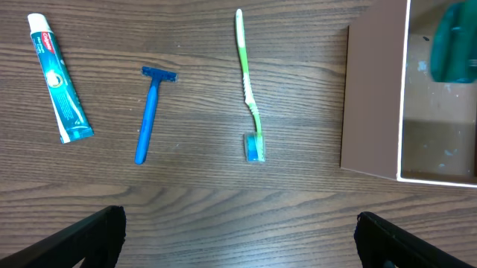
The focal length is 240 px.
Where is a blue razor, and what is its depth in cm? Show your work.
Pixel: (159, 75)
Opposite edges: (138, 164), (160, 70)
Apparent span = sqrt((160 - 138)^2 + (164 - 70)^2) = 97 px
Actual span ≈ 11.2 cm
Distance from the camera = focal length * actual span / apparent span = 240 * 11.2 / 97 = 27.7 cm
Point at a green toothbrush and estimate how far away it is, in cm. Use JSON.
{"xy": [252, 138], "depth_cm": 28.7}
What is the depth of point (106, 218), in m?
0.083
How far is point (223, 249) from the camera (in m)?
0.289
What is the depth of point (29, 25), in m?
0.280
